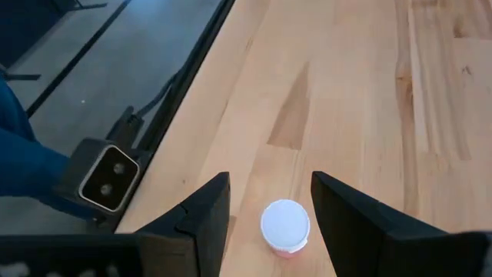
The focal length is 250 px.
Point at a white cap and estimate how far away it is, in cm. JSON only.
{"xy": [284, 225], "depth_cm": 13.3}
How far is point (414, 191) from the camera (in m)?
0.191
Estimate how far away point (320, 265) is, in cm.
17.2
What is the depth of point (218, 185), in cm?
9.0
